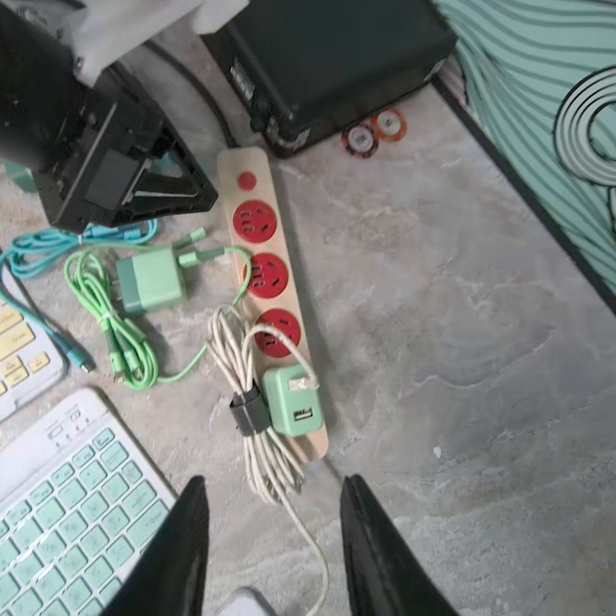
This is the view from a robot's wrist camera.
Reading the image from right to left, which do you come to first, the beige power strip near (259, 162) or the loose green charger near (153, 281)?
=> the beige power strip
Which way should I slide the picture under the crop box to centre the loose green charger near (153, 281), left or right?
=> right
